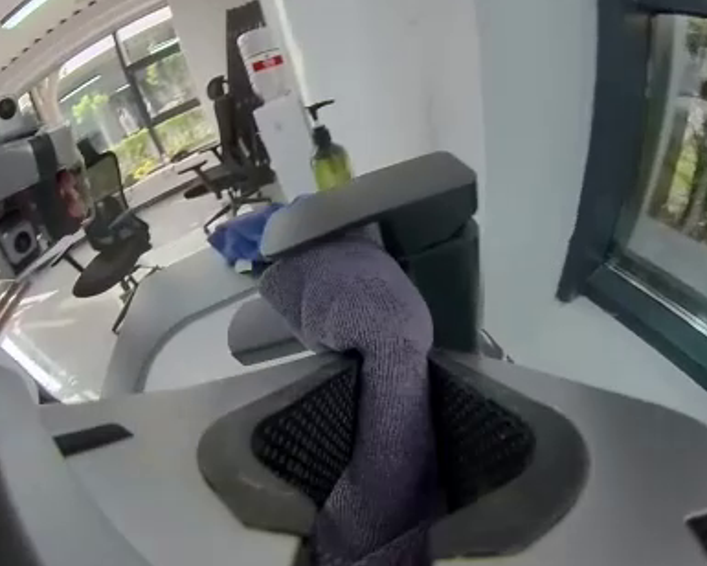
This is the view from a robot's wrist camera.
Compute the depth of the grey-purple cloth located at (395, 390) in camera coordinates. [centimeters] 10 cm
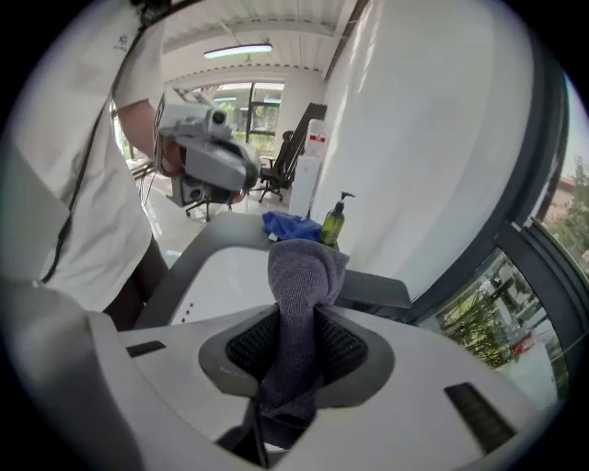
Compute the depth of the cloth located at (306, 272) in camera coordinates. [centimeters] 11 cm
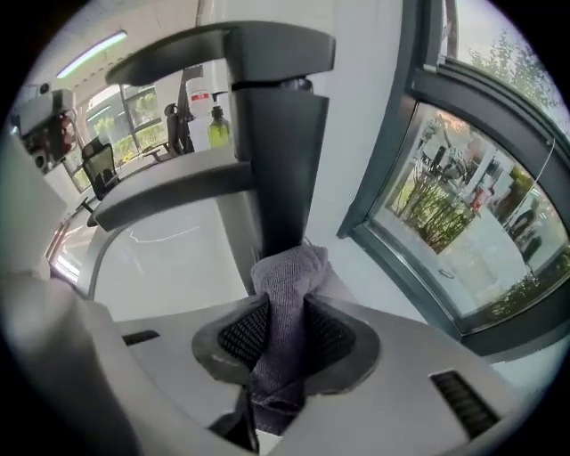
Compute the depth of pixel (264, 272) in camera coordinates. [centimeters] 11 cm
